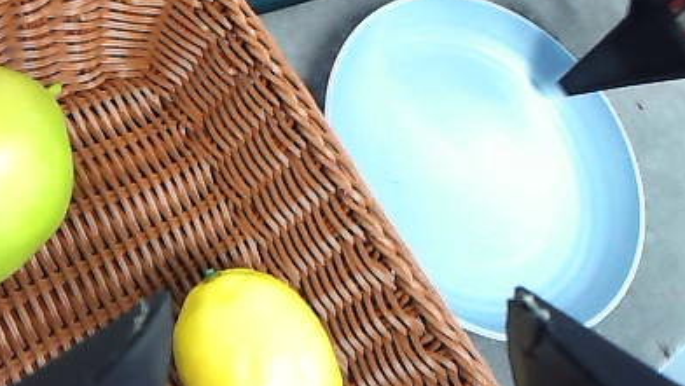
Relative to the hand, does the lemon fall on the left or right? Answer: Left.
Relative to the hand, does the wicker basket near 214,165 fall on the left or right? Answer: Left.
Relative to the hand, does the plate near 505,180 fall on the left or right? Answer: Right.
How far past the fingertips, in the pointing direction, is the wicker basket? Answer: Approximately 22.3 centimetres.
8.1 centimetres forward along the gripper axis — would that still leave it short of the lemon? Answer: Yes.
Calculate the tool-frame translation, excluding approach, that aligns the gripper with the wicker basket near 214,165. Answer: Left 5.8 centimetres / down 5.9 centimetres.
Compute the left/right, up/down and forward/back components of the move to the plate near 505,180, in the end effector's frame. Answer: Right 9.4 centimetres / down 10.0 centimetres / forward 30.5 centimetres.
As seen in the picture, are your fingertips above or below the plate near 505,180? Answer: Below.
